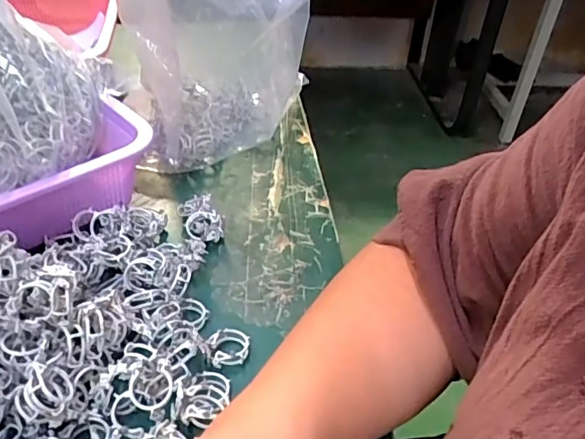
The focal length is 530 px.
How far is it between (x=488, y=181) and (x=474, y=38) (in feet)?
8.217

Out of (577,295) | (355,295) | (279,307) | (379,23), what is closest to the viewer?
(577,295)

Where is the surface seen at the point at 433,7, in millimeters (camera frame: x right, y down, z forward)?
(666, -999, 2514)

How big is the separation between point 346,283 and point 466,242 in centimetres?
7.4

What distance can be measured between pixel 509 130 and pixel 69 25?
6.243ft

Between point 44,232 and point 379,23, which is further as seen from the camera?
point 379,23

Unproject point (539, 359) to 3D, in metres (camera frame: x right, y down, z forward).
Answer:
(0.093, 0.053, 0.201)

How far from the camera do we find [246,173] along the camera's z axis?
51.5 cm

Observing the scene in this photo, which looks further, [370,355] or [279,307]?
[279,307]

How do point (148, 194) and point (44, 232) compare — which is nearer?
point (44, 232)

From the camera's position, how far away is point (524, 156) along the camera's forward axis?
26.3cm

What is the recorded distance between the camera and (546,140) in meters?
0.244

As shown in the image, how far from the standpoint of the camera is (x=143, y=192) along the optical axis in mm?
490

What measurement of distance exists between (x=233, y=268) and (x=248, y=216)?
6.2cm

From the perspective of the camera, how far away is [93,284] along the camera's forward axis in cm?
36.8

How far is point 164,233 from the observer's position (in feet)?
1.468

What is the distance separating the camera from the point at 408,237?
0.310 meters

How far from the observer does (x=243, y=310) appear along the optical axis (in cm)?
38.2

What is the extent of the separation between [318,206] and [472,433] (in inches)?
11.11

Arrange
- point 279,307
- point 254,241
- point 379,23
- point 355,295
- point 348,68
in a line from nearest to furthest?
point 355,295, point 279,307, point 254,241, point 379,23, point 348,68

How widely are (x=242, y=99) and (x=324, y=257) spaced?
21.8 cm

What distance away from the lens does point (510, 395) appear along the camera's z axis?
21.1cm

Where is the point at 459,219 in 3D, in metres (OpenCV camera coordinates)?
(0.093, 0.000, 0.296)
